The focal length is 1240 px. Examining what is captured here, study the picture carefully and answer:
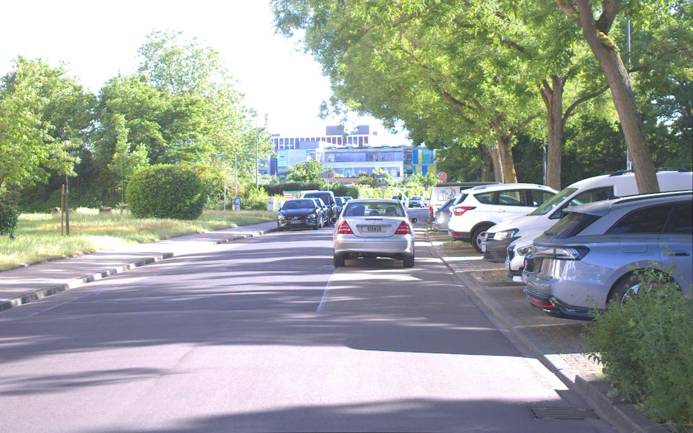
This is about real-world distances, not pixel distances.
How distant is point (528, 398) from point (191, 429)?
3.10m

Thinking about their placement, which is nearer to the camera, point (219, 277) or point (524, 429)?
point (524, 429)

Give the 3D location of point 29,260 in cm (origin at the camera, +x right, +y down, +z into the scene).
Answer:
(-700, 107, 2748)

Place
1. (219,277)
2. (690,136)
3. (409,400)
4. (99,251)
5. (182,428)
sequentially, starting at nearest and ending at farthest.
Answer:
(182,428)
(409,400)
(219,277)
(99,251)
(690,136)

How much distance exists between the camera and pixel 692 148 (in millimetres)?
72340

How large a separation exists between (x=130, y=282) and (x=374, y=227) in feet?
16.2

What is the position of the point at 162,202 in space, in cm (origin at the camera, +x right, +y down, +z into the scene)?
(-844, -46, 5764)

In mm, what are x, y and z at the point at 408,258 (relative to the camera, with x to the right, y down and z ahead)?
(1266, 913, 24475)

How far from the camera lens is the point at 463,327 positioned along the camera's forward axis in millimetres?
15548

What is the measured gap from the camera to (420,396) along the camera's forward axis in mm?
10030

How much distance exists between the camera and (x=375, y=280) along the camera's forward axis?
2358cm

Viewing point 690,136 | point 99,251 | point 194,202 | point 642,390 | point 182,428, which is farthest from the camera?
point 690,136

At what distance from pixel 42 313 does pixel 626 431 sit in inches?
450

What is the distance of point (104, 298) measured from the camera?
20.2 m

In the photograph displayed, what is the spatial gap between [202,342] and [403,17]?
1838 cm

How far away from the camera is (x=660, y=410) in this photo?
801 cm

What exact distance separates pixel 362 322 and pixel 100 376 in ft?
17.8

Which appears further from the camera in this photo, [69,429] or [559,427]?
[559,427]

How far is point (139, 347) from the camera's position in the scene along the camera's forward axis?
1319 cm

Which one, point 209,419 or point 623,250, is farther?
point 623,250

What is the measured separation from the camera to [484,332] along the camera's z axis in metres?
15.0

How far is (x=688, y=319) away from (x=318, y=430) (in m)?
2.79

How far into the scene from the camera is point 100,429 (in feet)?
27.6
